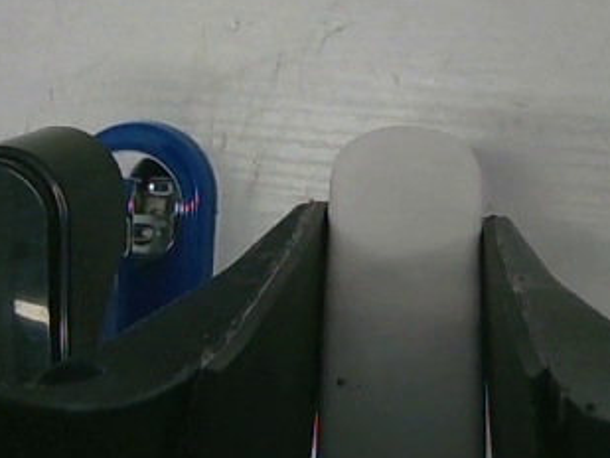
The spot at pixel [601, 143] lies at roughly 17.6cm from the camera.
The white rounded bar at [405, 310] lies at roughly 12.8cm from the camera.
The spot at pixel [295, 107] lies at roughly 19.3cm from the camera.
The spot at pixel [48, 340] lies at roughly 14.5cm from the camera.
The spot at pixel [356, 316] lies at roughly 12.9cm from the camera.
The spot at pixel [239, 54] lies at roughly 19.6cm from the camera.
